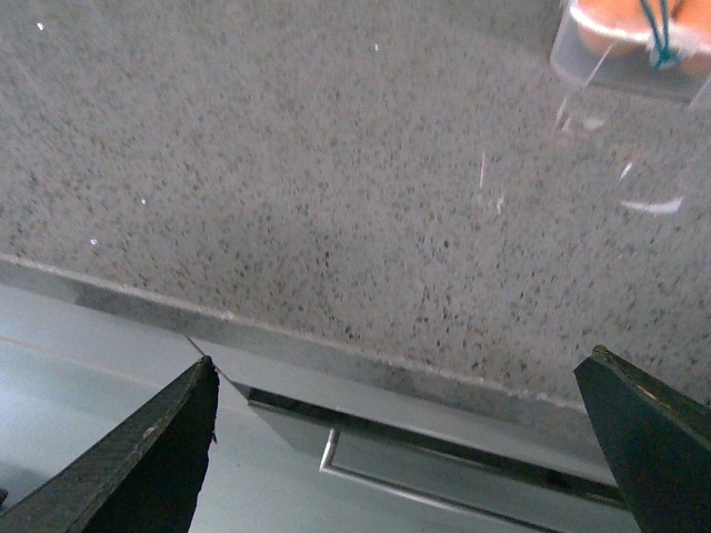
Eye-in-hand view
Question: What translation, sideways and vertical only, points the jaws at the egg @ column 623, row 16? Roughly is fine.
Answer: 120 mm right, 71 mm up.

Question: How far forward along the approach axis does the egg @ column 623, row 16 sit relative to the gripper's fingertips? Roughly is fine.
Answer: 165 mm.

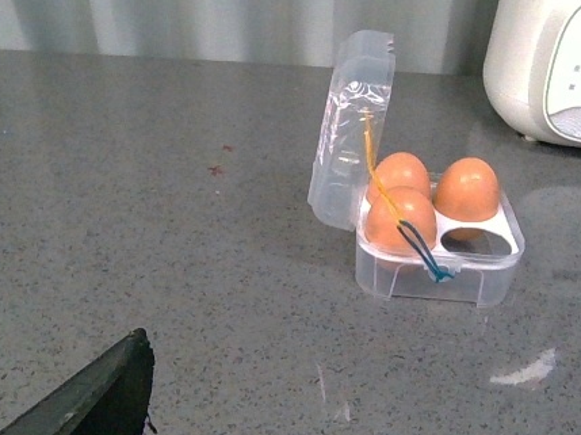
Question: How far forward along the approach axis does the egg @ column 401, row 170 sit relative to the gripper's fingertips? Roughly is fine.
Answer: 239 mm.

